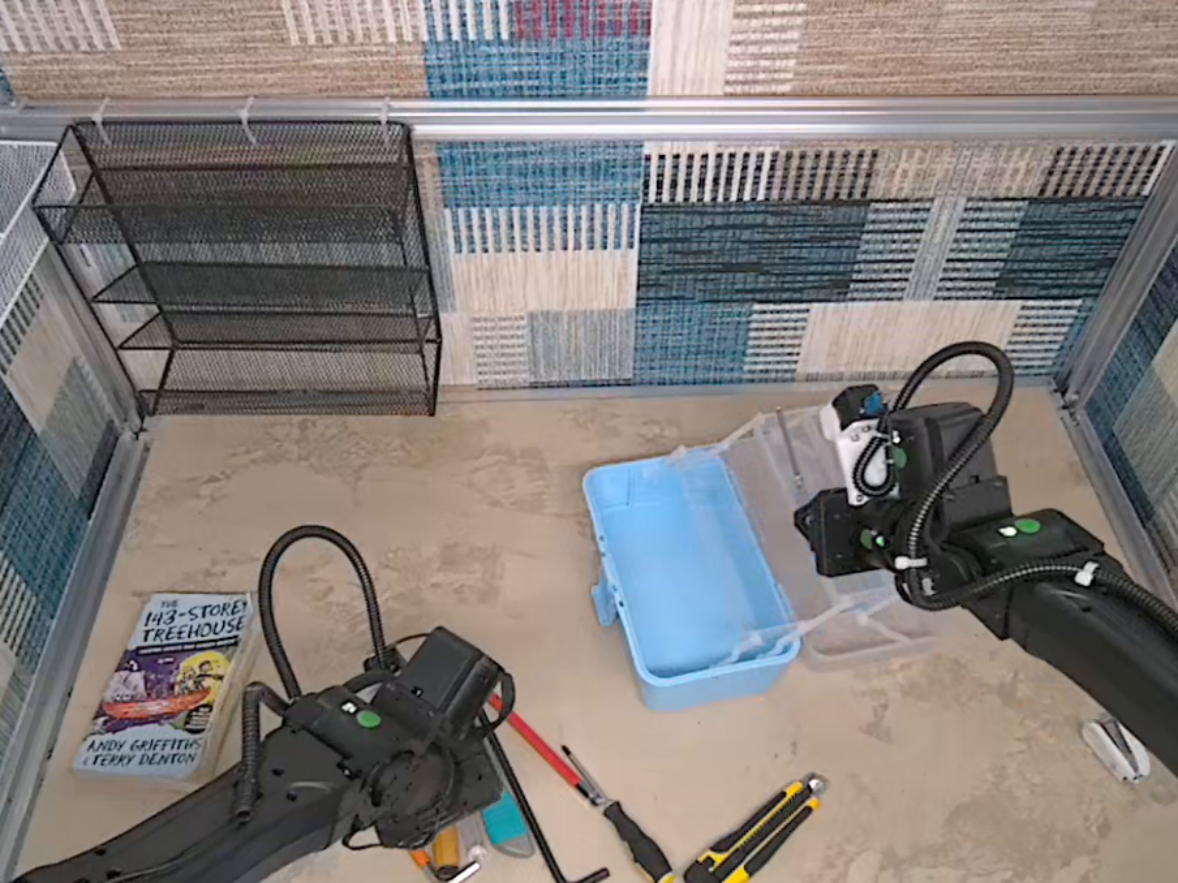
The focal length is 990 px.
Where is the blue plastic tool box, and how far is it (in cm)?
(697, 607), 105.0 cm
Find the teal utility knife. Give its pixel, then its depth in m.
(507, 827), 0.886 m
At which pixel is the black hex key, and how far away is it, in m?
(567, 882), 0.856 m
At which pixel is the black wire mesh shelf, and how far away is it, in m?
(305, 291), 1.162 m
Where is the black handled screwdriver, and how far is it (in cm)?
(649, 857), 85.2 cm
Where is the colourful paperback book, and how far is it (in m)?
(173, 680), 0.965 m
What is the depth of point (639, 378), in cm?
126.0
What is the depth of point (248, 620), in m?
0.993
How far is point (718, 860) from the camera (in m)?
0.856
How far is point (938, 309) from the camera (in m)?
1.197
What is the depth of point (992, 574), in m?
0.614
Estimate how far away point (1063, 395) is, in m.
1.258
